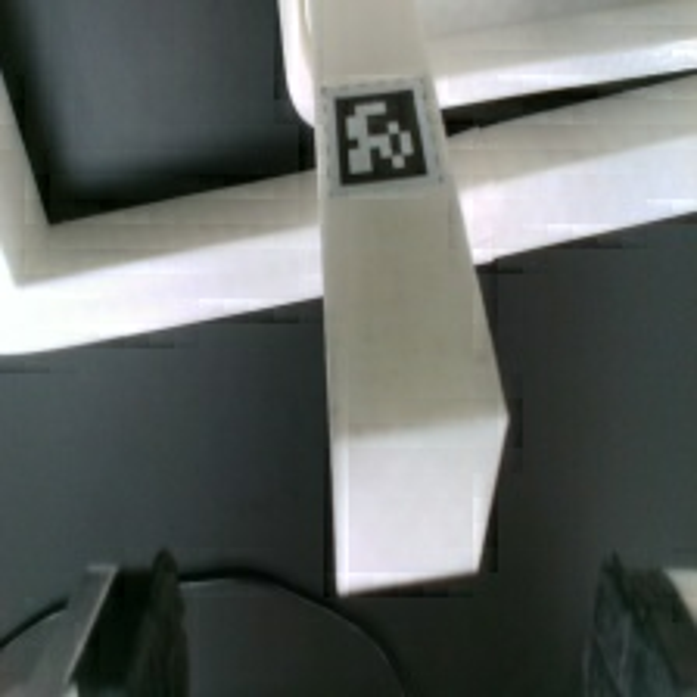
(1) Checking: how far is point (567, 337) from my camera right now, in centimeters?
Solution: 26.6 cm from the camera.
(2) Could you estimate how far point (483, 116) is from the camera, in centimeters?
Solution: 22.3 cm or so.
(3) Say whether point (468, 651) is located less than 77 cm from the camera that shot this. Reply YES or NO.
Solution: YES
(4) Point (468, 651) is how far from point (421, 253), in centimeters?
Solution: roughly 29.6 cm
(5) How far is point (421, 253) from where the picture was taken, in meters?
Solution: I'd estimate 0.101 m.
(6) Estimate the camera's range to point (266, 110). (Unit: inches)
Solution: That's 8.6 in.
